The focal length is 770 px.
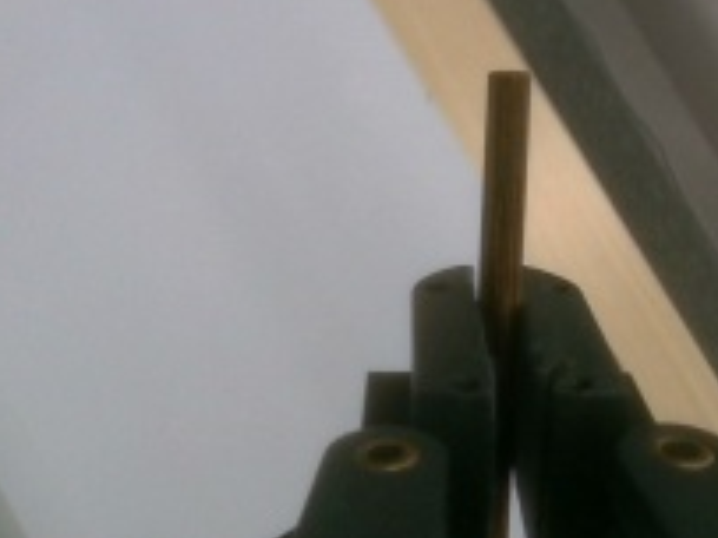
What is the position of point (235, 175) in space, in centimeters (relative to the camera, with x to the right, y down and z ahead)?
(-4.5, -3.5, 29.0)

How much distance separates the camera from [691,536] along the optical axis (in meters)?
0.06

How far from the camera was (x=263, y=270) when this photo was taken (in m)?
0.28

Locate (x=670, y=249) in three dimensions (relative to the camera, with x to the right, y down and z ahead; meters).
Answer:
(0.582, -0.036, 1.391)

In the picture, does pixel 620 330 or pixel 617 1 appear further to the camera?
pixel 617 1

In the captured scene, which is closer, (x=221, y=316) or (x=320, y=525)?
(x=320, y=525)

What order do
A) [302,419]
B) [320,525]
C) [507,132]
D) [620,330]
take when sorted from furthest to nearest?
[620,330] → [302,419] → [507,132] → [320,525]

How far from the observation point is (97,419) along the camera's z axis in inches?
9.31

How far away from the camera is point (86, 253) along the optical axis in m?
0.26

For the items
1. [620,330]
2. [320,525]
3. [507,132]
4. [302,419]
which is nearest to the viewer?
[320,525]

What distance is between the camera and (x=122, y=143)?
276 mm

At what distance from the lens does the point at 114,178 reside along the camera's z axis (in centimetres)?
27.0

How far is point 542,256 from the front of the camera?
362mm

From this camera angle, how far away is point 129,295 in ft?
0.84

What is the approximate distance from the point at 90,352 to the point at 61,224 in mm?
44

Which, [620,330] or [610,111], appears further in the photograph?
[610,111]

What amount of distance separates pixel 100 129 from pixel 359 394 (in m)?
0.13

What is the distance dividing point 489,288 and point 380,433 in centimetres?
3.3

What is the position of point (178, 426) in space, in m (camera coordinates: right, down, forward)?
(-0.056, 0.050, 0.245)

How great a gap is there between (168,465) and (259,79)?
15.5 cm

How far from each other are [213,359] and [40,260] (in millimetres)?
62

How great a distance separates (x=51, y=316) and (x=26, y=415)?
0.03 meters

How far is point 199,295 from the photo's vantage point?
26.6cm
